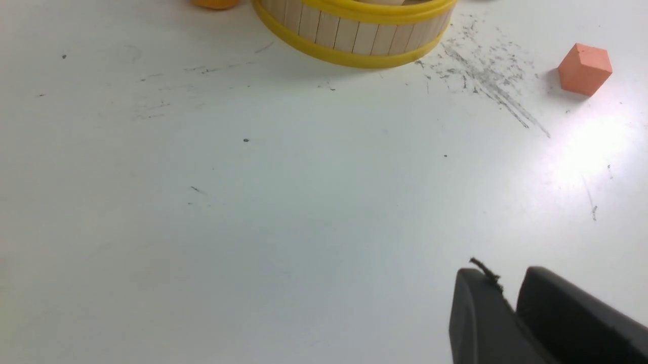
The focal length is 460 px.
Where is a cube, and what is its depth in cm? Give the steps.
Location: (585, 67)
Opposite edges: (561, 63), (608, 76)
Apparent span = √((608 - 561)² + (76 - 63)²) = 49 px
Real span ≈ 4.9 cm
Distance from the camera = focal length × real span / apparent span = 460 × 4.9 / 49 = 46.0 cm
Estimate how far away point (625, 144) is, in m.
0.459
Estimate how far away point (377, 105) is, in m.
0.433
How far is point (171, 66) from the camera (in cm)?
41.9
